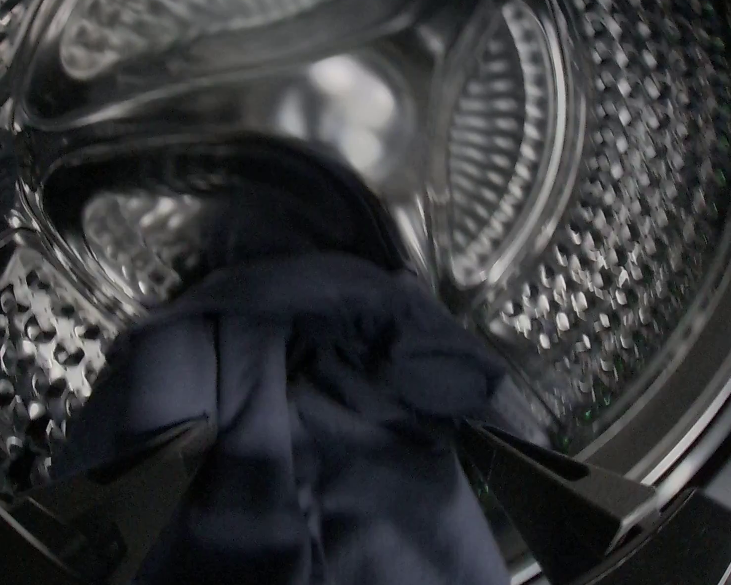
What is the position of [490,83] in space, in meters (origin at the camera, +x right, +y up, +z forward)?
(0.098, 0.154, 0.152)

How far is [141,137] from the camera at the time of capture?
10.8 cm

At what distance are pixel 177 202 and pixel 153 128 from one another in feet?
0.170

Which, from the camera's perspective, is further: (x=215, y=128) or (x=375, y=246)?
(x=375, y=246)

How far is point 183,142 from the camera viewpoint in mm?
118

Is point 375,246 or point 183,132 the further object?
point 375,246

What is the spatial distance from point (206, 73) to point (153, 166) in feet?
0.221

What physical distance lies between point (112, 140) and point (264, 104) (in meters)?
0.108

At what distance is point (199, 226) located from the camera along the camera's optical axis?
0.512 feet

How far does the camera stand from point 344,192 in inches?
6.28

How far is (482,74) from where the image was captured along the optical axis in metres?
0.144

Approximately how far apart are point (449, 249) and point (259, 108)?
0.643 ft

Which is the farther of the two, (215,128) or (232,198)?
(232,198)

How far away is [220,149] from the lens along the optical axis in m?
0.127

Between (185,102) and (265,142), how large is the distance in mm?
55

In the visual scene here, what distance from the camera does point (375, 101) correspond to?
0.134 meters

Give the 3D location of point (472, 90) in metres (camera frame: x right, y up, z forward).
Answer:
(0.080, 0.142, 0.150)

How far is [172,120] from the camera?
10.8 cm

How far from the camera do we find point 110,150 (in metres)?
0.106

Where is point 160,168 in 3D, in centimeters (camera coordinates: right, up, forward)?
(-12.8, 8.0, 12.3)

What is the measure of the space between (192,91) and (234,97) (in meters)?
0.026
